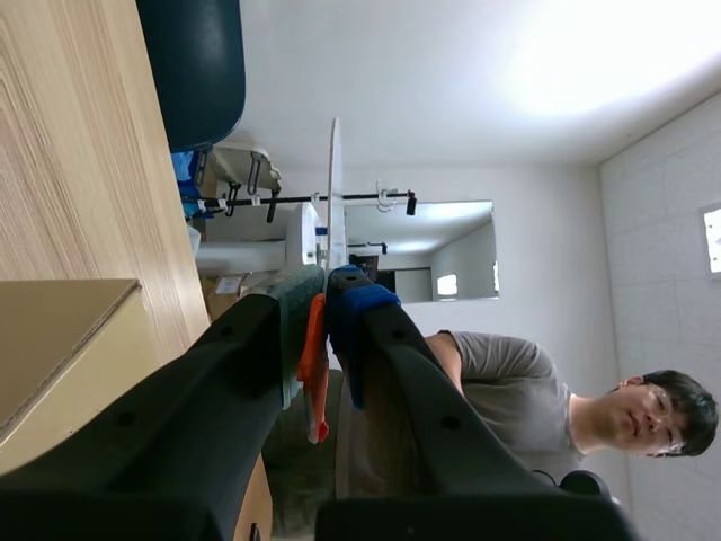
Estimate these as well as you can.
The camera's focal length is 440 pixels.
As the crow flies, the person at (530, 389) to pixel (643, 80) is one hundred thirty-nine centimetres.
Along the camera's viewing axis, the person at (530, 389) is ninety-seven centimetres out.
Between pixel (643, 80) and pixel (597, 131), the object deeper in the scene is pixel (597, 131).
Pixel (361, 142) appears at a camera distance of two hundred sixteen centimetres.
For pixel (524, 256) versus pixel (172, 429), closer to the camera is pixel (172, 429).
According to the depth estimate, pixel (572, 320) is two hundred forty-five centimetres from the camera.
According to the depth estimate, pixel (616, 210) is two hundred thirty-six centimetres from the camera.
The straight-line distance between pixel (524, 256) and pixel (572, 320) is forty-five centimetres.
